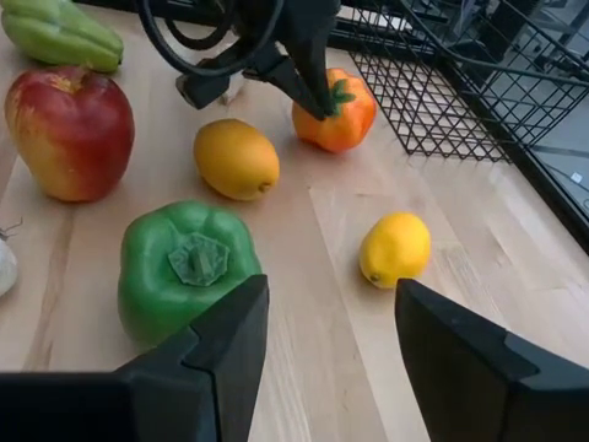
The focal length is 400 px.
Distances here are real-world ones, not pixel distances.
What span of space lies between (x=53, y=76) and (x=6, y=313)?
0.15m

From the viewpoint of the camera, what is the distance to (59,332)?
227 mm

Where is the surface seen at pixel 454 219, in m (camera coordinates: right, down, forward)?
(0.161, -0.002, 0.397)

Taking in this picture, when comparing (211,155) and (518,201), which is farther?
(518,201)

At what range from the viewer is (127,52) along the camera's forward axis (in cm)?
43.9

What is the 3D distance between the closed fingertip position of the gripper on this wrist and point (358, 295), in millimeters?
200

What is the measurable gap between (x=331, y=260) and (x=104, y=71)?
0.957ft

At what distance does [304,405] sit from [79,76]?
251 mm

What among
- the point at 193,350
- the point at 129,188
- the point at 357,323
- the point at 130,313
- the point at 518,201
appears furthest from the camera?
the point at 518,201

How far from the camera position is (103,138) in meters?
0.25

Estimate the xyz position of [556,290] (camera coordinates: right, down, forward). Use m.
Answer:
(0.245, 0.065, 0.367)

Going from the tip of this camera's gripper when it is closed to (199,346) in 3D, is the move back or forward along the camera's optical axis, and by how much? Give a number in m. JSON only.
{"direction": "back", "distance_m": 0.044}

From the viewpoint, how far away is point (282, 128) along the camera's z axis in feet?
1.38

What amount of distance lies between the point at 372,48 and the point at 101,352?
1.848ft

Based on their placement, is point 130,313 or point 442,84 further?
point 442,84

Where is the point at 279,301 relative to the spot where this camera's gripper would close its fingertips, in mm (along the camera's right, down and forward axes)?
(-22, 37, 171)

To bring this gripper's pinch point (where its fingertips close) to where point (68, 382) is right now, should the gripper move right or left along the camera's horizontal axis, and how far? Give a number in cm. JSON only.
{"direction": "left", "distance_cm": 3.1}

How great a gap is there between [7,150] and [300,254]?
0.24m

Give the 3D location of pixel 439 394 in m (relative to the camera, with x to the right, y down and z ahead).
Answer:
(0.029, 0.035, 0.079)

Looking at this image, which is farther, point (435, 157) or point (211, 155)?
point (435, 157)

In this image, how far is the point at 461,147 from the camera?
499 mm

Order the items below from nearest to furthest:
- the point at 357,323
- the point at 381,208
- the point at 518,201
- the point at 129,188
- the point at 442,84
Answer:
the point at 357,323 → the point at 129,188 → the point at 381,208 → the point at 518,201 → the point at 442,84

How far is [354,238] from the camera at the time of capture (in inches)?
13.41

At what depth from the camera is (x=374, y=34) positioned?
62.5cm

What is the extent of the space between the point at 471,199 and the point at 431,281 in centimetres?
14.4

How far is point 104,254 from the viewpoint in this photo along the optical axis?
267 mm

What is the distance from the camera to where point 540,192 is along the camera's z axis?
470mm
